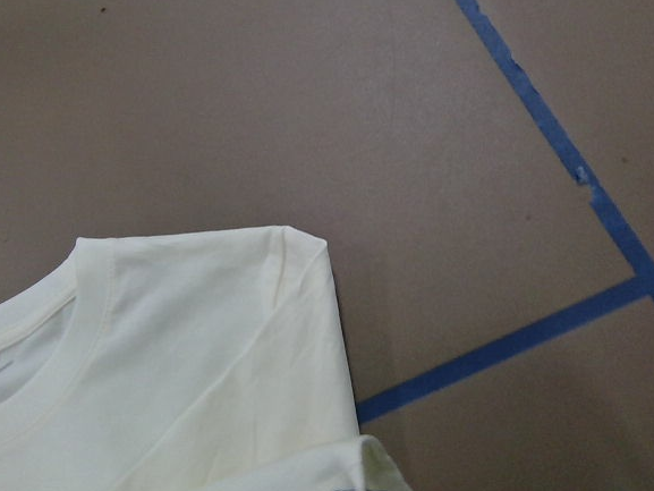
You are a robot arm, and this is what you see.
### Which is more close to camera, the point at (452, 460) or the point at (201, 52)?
the point at (452, 460)

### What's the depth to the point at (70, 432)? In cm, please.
about 28.7 centimeters

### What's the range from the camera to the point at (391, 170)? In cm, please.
about 29.1 centimeters

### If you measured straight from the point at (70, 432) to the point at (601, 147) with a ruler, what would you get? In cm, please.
about 32.0 centimeters

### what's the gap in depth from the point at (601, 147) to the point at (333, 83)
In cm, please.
about 4.5 centimeters

